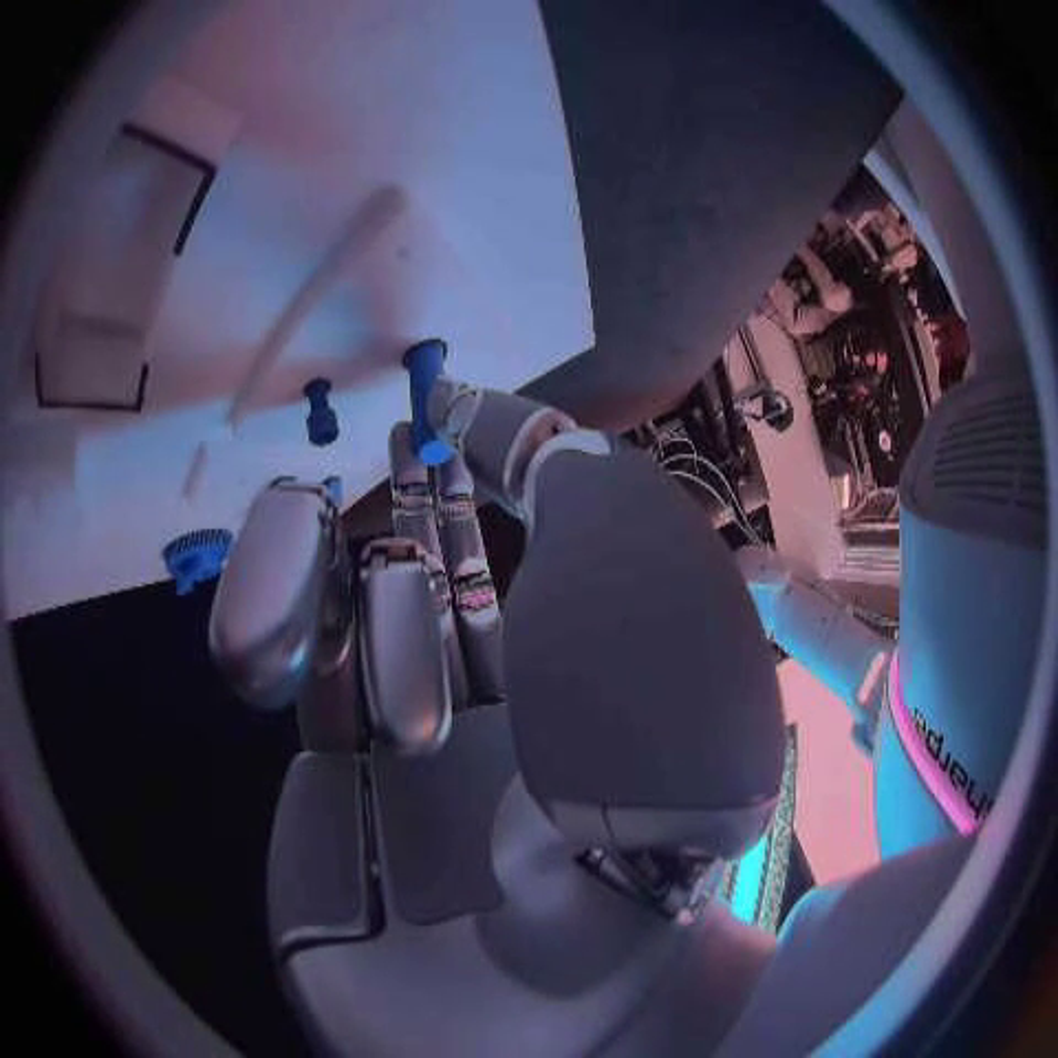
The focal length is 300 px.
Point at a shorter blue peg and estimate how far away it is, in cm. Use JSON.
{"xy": [320, 411], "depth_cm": 10.3}
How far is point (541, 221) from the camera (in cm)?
9.2
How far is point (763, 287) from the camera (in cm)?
18.8
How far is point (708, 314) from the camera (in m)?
0.218
